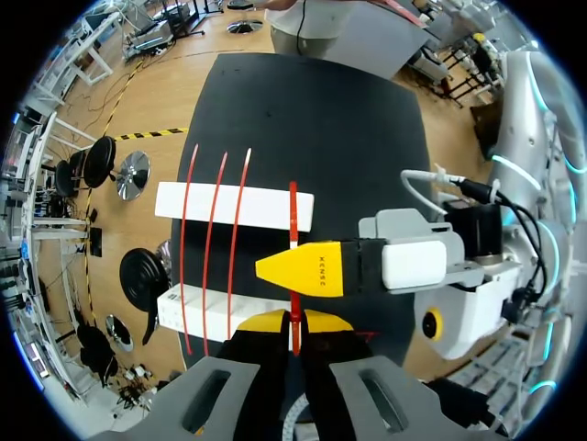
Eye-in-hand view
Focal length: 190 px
Measured from the camera, the farther of pixel x=206, y=84 and pixel x=438, y=294 is pixel x=206, y=84.
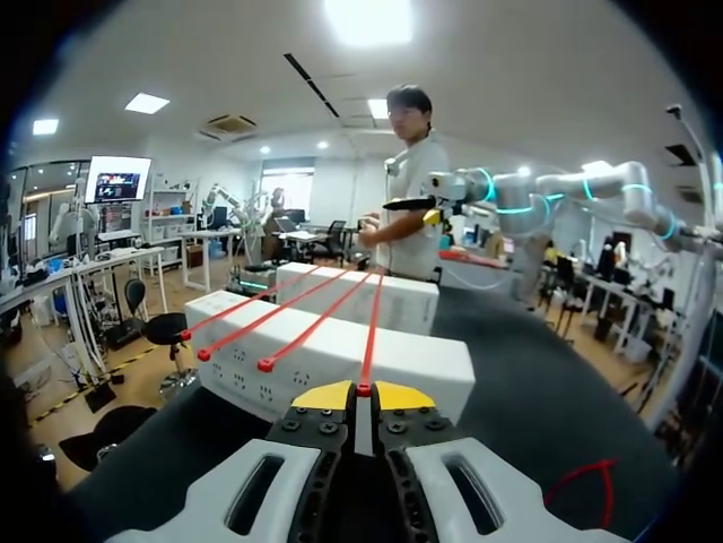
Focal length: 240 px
Measured from the camera, the farther of pixel x=308, y=222 and the red strap at x=369, y=333 is pixel x=308, y=222.
